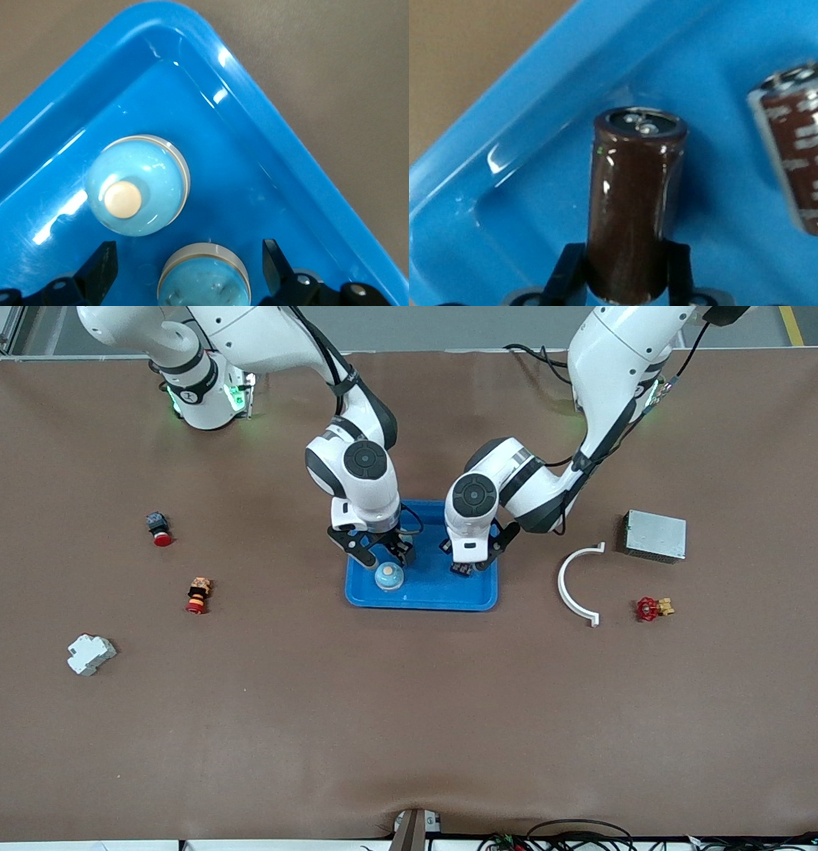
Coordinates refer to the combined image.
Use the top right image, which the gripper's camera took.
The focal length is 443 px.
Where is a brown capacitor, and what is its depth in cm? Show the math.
Position in the image: (636, 205)
Endpoints: (589, 202), (666, 210)
Apparent size = sqrt((666 - 589)^2 + (210 - 202)^2) = 77 px
True size ≈ 2.5 cm
Depth = focal length * true size / apparent size = 443 * 2.5 / 77 = 14.4 cm
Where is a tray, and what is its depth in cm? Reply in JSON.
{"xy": [514, 149], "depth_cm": 16.2}
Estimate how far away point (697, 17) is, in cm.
14.3
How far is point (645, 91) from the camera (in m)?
0.155
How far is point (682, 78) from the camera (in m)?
0.151
